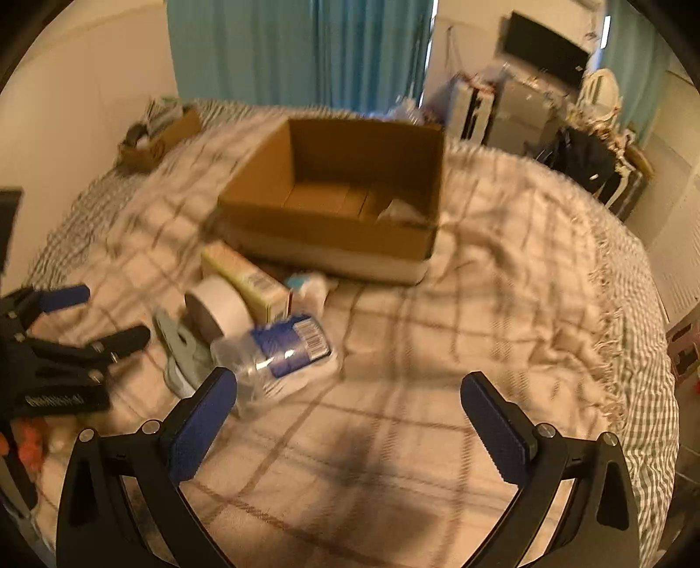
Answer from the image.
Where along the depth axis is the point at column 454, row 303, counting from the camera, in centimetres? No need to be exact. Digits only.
25
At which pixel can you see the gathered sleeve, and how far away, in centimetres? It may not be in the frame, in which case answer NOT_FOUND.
NOT_FOUND
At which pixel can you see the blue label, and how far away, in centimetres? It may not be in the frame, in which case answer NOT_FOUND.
column 280, row 349, 17 cm
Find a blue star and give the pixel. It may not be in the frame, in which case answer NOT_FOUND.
NOT_FOUND
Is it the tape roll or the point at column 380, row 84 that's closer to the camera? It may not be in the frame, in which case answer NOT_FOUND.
tape roll
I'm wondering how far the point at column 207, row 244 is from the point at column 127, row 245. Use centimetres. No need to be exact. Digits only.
11
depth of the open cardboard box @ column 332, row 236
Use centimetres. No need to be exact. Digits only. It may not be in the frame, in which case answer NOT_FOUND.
24
